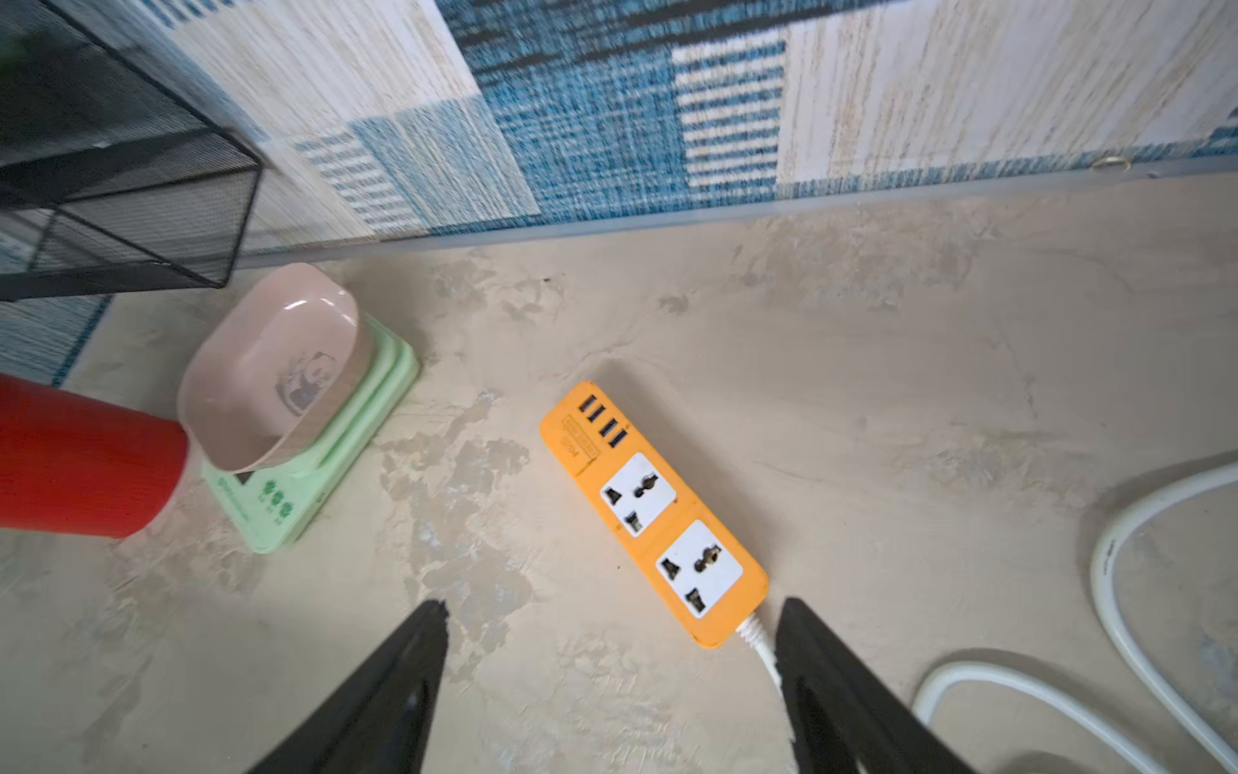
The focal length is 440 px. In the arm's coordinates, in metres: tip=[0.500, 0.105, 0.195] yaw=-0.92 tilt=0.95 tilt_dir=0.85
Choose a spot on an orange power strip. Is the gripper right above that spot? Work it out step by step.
Orange power strip: pixel (707, 576)
Spot straight below the gripper: (689, 624)
Gap right in the image ≈ 0.011 m
Gap up in the image ≈ 0.021 m
Image right, in the arm's axes = (cos(yaw), sin(yaw)) = (cos(-0.92), sin(-0.92)) = (0.606, -0.796)
Image up, in the arm's axes = (-sin(yaw), cos(yaw)) = (0.796, 0.606)
Move = gap right · image right + gap up · image up = 0.011 · (0.606, -0.796) + 0.021 · (0.796, 0.606) = (0.023, 0.004) m
New position = tip + move = (0.500, 0.105) + (0.023, 0.004) = (0.523, 0.109) m
Distance to move = √(0.023² + 0.004²) = 0.023 m
Lined up (within 0.02 m)? 0.023 ≥ 0.02, so no
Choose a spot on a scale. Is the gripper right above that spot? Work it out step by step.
Scale: pixel (273, 501)
Spot straight below the gripper: (689, 624)
Gap right in the image ≈ -0.323 m
Gap up in the image ≈ 0.075 m
Image right, in the arm's axes = (cos(yaw), sin(yaw)) = (cos(-0.92), sin(-0.92)) = (0.606, -0.796)
Image up, in the arm's axes = (-sin(yaw), cos(yaw)) = (0.796, 0.606)
Move = gap right · image right + gap up · image up = -0.323 · (0.606, -0.796) + 0.075 · (0.796, 0.606) = (-0.136, 0.303) m
New position = tip + move = (0.500, 0.105) + (-0.136, 0.303) = (0.364, 0.408) m
Distance to move = √((-0.136)² + 0.303²) = 0.332 m
Lined up (within 0.02 m)? 0.332 ≥ 0.02, so no
